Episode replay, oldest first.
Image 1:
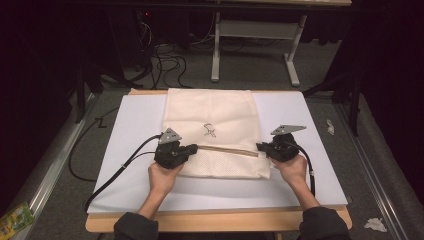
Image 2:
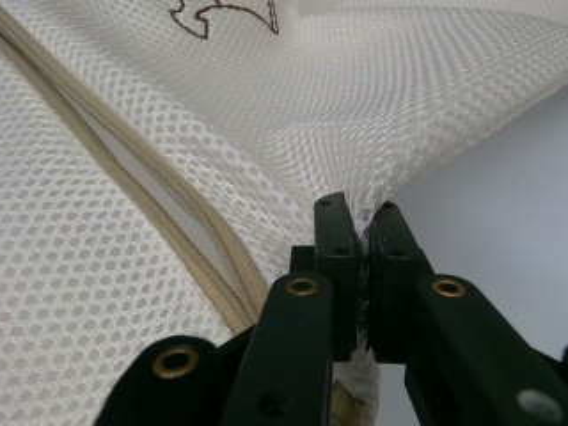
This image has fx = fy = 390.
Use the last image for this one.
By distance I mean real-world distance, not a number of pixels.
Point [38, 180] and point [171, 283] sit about 7.4 centimetres from each other.
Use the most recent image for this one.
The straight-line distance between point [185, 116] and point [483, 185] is 14.5 centimetres.
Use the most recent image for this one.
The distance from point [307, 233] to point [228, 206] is 3.3 centimetres.
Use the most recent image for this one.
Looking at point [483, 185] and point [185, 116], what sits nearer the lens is point [185, 116].
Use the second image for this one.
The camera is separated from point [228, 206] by 13.4 centimetres.
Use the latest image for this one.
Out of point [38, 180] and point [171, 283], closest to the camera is point [171, 283].
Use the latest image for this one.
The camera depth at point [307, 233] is 11.6 centimetres.
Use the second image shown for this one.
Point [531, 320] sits 15.4 centimetres from the camera.
